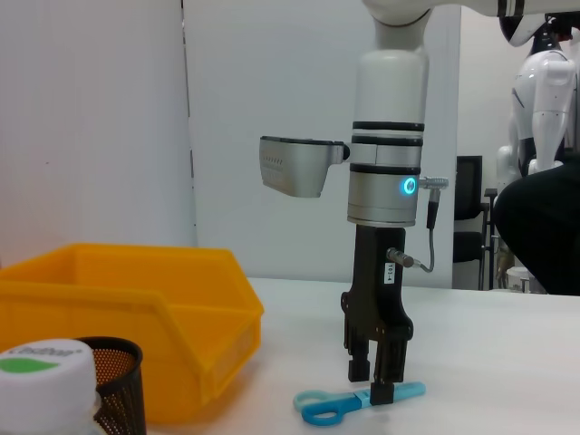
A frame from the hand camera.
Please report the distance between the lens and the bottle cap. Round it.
approx. 0.17 meters
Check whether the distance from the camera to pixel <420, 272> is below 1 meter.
yes
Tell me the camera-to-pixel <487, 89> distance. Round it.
approx. 2.48 meters
